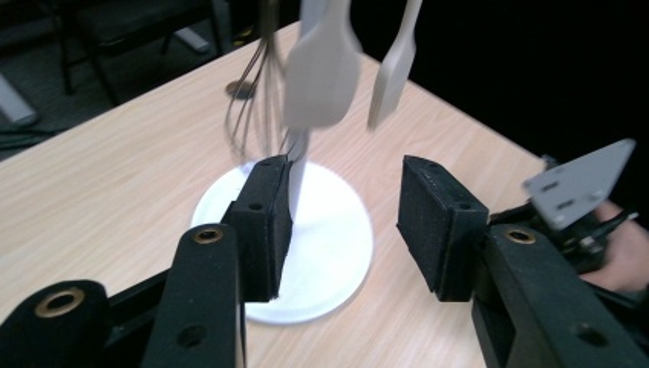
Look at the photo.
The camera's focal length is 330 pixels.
how far away is the broad matte spatula blade located at [322, 72] from the whisk located at [253, 92]
In cm, please. Answer: 34.6 cm.
Camera-to-spot at [476, 167] range (cm)? Answer: 51.6 cm.
Is the spot at [189, 247] more remote from the camera than the broad matte spatula blade located at [322, 72]? Reply YES or NO. Answer: NO.
Depth reading at the whisk located at [253, 92] (cm)? Answer: 50.9 cm.
What's the z-distance of the spot at [362, 313] from the camera (cm)? Answer: 35.4 cm.
What's the depth to the spot at [325, 246] (cm)? Answer: 38.2 cm.
